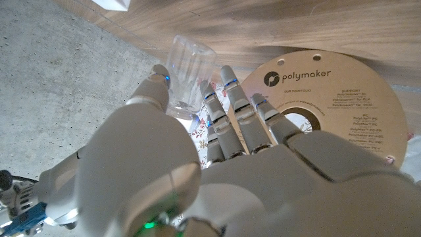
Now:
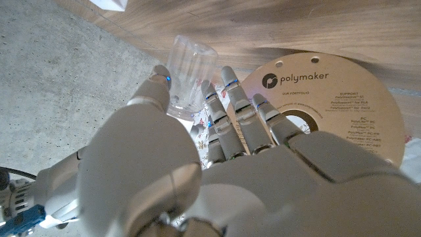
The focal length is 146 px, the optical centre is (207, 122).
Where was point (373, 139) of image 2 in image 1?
[376, 136]
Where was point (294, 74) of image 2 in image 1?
[296, 72]
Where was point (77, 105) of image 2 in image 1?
[79, 105]
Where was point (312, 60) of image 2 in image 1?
[314, 58]
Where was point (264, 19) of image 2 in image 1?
[266, 17]
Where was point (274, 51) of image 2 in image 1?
[276, 49]
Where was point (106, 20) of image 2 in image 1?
[108, 20]
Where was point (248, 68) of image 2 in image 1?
[250, 67]
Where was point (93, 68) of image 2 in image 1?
[94, 68]
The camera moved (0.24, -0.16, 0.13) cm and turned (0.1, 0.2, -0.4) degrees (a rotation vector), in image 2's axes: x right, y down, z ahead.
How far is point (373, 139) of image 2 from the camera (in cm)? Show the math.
Same point in image 1: (376, 136)
Lens distortion: small
With the camera's turn undone = (376, 136) rotated by (-0.1, -0.2, 0.4) degrees = (375, 137)
Disparity in x = 375 - 373 = 2 px, too small to triangulate
Estimated depth ≈ 15.9 cm
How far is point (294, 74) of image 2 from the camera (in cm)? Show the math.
Same point in image 1: (296, 72)
Lens distortion: small, but non-square pixels can throw off triangulation
Estimated depth ≈ 19.8 cm
